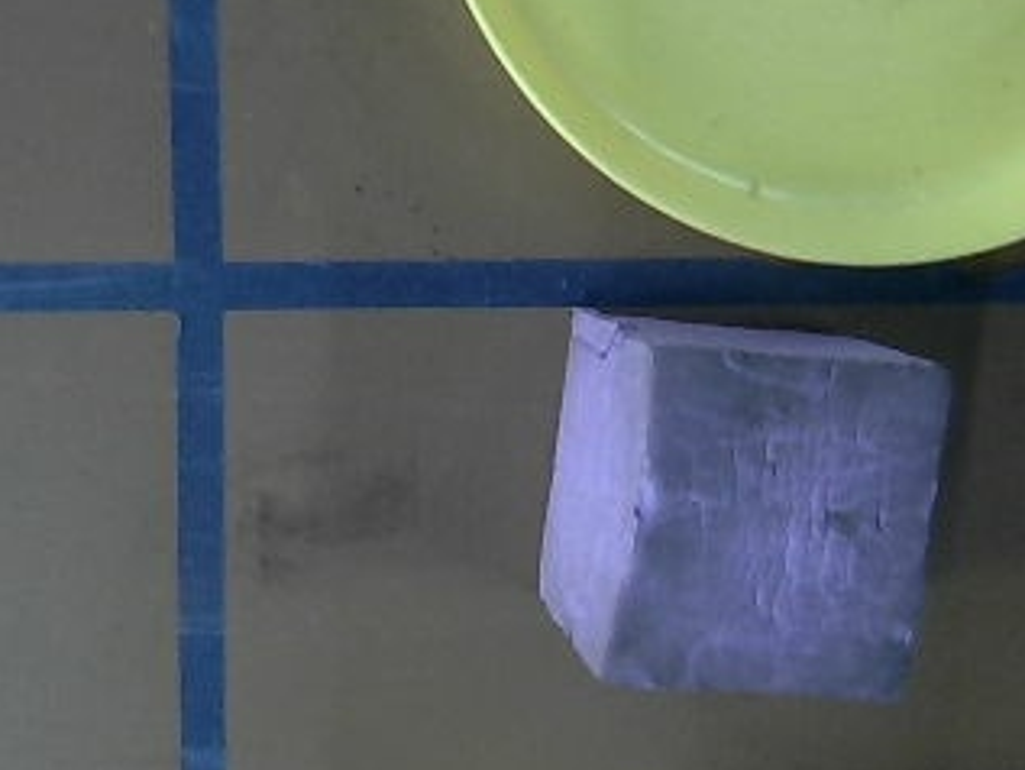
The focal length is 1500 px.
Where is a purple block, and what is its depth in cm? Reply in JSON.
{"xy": [745, 473], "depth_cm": 26.7}
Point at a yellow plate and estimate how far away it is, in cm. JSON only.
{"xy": [845, 17], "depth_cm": 30.1}
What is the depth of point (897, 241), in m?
0.302
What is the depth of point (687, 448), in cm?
26.5
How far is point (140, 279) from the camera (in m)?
0.311
